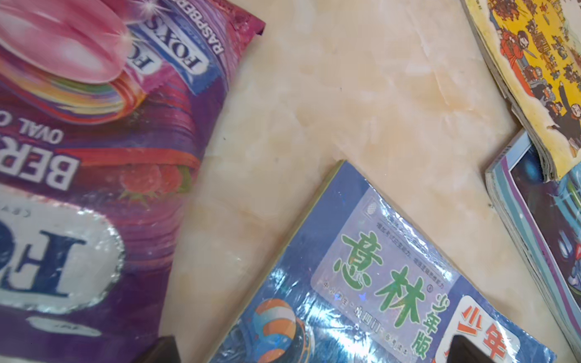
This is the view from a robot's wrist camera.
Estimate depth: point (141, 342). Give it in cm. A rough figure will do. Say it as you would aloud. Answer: twelve centimetres
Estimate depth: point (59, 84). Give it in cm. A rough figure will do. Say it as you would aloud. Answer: eleven centimetres
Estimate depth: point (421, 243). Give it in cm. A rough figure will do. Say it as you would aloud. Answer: seventeen centimetres
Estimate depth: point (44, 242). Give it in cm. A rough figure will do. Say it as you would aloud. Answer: ten centimetres
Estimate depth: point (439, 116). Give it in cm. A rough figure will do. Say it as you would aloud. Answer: twenty centimetres
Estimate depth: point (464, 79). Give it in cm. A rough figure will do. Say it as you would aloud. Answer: twenty-one centimetres
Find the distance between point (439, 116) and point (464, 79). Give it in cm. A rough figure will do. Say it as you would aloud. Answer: four centimetres
